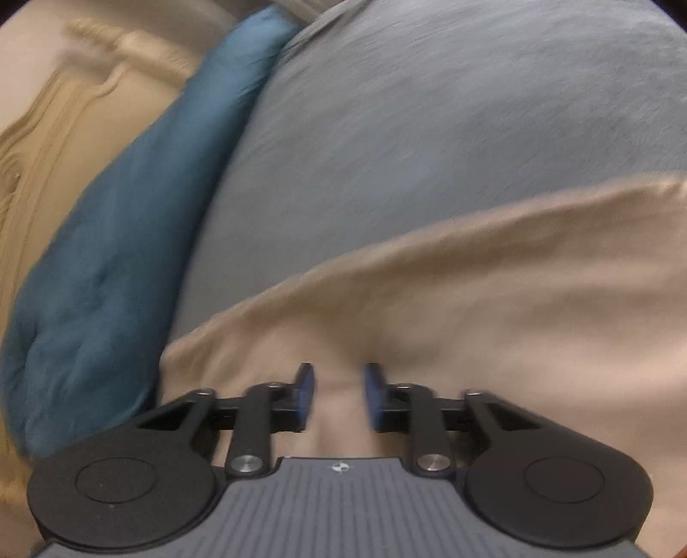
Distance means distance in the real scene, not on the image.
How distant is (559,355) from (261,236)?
30.0 centimetres

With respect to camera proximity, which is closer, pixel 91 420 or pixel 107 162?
pixel 91 420

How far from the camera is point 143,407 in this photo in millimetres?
428

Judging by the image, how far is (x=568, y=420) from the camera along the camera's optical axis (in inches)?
3.10

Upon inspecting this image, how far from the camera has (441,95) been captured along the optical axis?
0.179 m

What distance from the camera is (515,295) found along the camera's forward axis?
0.108m

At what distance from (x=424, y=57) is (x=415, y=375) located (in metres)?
0.243

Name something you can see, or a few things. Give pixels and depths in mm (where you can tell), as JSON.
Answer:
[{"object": "teal pillow", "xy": [129, 241], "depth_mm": 458}, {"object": "carved beige headboard", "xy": [47, 129]}]

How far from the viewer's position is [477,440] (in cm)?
6.8

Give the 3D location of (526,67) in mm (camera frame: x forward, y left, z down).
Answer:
(129, -110, -133)

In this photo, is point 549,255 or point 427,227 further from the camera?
point 427,227

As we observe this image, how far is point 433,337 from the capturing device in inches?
5.27

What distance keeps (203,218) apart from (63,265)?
0.367m

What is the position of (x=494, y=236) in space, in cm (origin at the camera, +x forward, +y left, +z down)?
(11.7, -6.2, -2.3)

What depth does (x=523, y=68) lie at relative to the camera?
0.429 feet

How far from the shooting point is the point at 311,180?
0.926ft

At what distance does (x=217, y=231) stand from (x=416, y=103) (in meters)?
0.369

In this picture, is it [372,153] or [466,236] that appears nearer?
[466,236]
